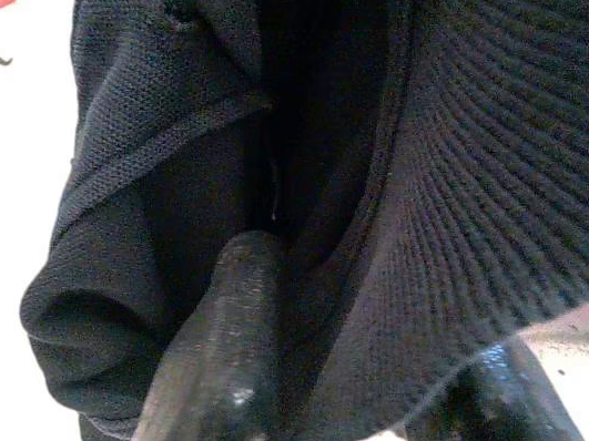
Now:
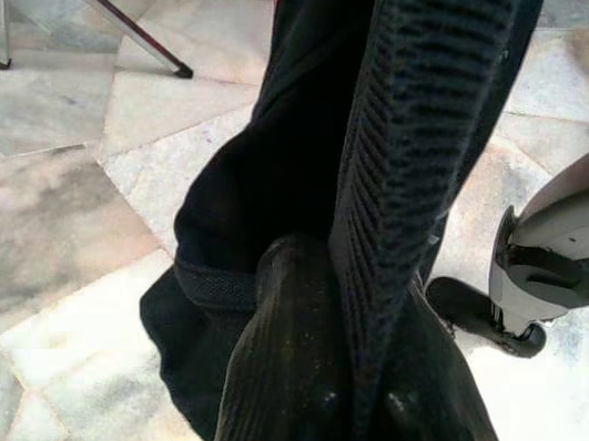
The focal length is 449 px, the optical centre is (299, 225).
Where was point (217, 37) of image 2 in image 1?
hidden
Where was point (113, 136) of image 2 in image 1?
hidden
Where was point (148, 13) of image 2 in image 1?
hidden
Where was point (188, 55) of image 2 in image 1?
hidden
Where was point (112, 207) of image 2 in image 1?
hidden
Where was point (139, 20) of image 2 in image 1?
hidden
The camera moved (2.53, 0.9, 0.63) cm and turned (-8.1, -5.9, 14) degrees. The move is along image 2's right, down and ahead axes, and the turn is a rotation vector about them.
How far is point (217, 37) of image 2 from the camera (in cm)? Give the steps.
Same point in image 1: hidden, so can't triangulate
Depth by eye ~ 94.3 cm
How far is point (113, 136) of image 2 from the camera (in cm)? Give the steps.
Same point in image 1: hidden, so can't triangulate
Depth by eye ~ 84.4 cm
